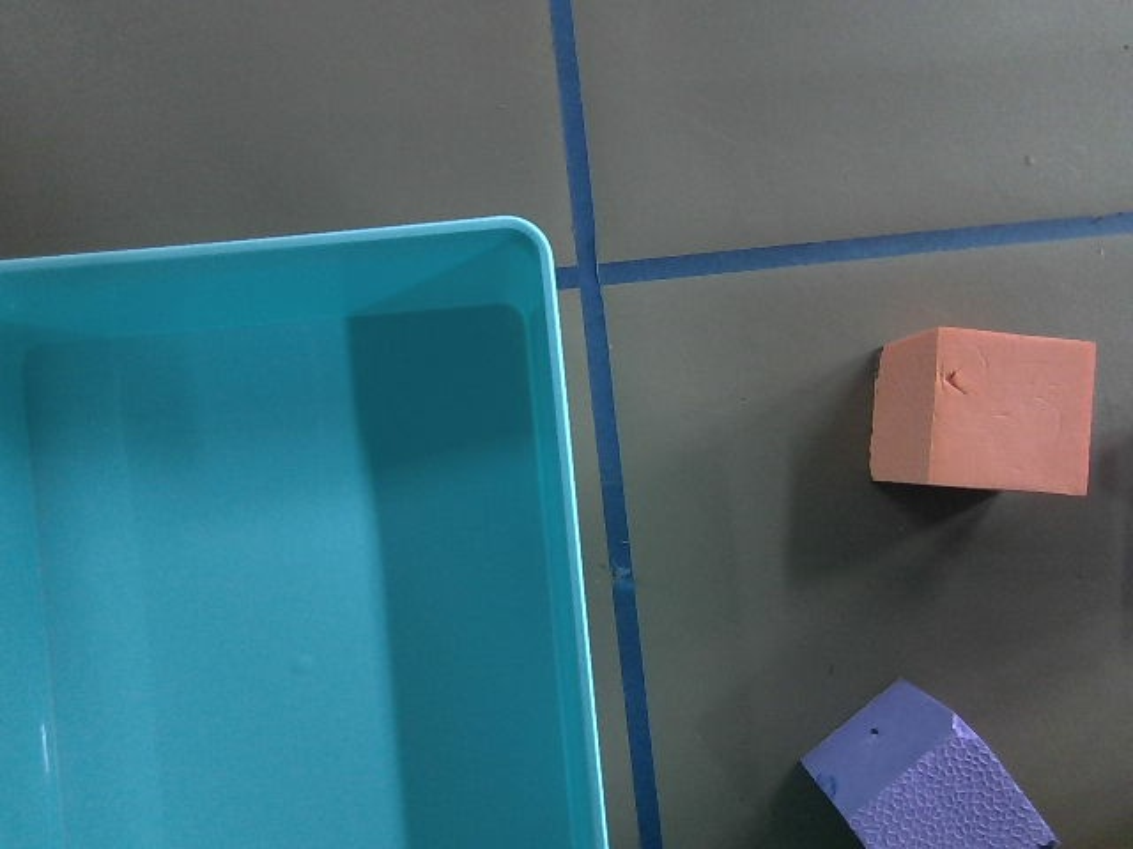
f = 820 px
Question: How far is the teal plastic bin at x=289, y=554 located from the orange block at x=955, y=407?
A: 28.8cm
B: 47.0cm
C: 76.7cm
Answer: A: 28.8cm

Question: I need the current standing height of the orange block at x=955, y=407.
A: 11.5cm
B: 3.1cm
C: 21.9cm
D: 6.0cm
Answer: D: 6.0cm

